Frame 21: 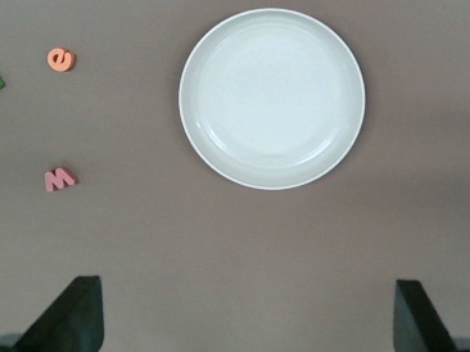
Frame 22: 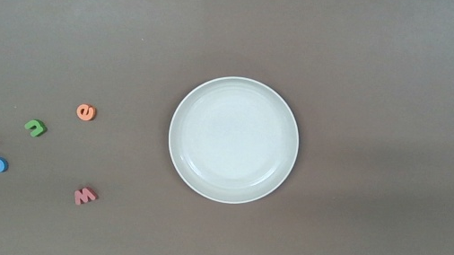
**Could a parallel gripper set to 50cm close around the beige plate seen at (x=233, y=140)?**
yes

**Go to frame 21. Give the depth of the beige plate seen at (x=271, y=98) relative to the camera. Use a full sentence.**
Looking through the camera, the beige plate seen at (x=271, y=98) is about 55.0cm away.

